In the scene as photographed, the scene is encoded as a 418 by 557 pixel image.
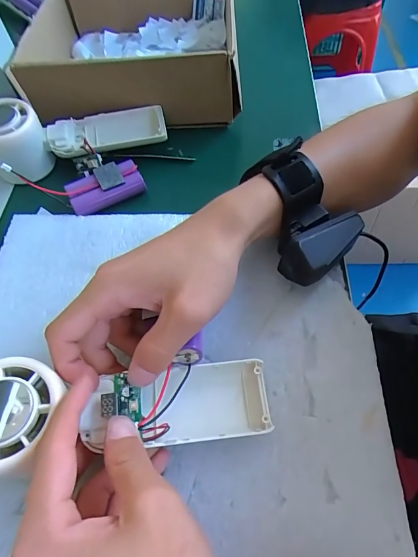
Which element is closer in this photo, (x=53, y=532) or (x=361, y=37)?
(x=53, y=532)

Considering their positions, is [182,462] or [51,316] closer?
[182,462]

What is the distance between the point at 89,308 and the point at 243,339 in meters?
0.108

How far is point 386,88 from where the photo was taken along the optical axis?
1.114 m

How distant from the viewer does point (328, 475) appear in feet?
0.688

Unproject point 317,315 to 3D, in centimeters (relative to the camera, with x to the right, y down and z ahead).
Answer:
(7.7, 2.6, 25.9)

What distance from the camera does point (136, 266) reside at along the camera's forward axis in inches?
8.11

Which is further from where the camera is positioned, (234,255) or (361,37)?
(361,37)

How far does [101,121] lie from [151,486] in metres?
0.327

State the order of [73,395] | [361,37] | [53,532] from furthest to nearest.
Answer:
[361,37] → [73,395] → [53,532]

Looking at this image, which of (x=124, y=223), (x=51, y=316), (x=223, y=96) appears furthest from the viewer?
(x=223, y=96)

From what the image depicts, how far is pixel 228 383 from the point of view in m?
0.227

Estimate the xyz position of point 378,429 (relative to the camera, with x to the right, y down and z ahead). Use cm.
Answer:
(10.2, 9.0, 21.9)

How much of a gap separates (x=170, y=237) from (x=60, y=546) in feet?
0.493

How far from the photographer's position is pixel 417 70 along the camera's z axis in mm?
1088

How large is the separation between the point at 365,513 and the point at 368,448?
33 mm

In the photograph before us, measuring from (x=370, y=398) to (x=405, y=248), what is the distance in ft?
3.241

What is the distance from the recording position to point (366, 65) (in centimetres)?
147.3

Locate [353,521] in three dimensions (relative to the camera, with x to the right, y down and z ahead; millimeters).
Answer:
(77, 130, 196)

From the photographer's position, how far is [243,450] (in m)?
0.220

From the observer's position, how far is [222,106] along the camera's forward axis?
366 mm

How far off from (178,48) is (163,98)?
106mm

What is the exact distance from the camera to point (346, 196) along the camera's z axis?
28.5 centimetres
